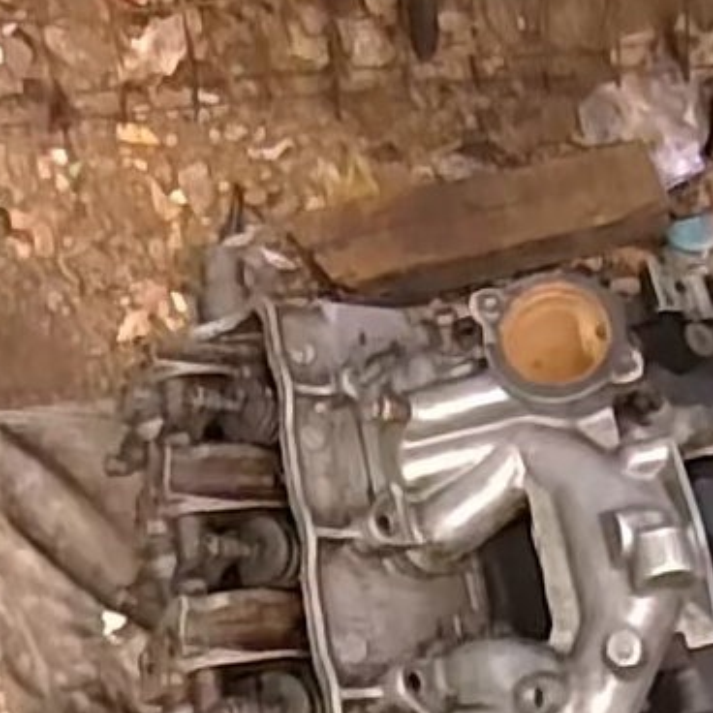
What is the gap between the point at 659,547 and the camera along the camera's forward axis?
520 millimetres

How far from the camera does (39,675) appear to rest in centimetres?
79.9

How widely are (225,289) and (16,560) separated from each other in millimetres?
230

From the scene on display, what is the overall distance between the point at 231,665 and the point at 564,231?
105.2cm

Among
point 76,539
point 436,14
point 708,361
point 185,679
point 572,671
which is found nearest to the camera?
point 572,671

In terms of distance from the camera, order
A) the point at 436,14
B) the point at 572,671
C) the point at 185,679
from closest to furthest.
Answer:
the point at 572,671 → the point at 185,679 → the point at 436,14

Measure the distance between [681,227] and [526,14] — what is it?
1.076 ft

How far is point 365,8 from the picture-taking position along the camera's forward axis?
5.094ft

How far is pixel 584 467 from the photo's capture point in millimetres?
564

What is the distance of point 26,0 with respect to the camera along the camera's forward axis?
1540 mm

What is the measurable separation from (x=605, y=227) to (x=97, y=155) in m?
0.628

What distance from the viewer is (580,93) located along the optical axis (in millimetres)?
1609

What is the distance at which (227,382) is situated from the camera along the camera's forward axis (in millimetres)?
636

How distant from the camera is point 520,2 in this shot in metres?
1.586

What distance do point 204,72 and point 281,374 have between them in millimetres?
1079

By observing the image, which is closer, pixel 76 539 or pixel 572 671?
pixel 572 671

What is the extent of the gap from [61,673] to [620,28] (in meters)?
1.152

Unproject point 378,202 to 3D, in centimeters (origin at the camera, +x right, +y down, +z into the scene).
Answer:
(2.7, -18.5, 155.2)

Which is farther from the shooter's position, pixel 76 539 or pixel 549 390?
pixel 76 539

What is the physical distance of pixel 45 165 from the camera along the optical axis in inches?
63.11

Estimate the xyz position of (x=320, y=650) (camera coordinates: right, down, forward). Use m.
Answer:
(-0.015, 0.126, 0.560)

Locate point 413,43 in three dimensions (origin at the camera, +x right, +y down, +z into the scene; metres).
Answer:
(0.071, -0.386, 1.587)

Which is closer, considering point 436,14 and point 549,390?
point 549,390
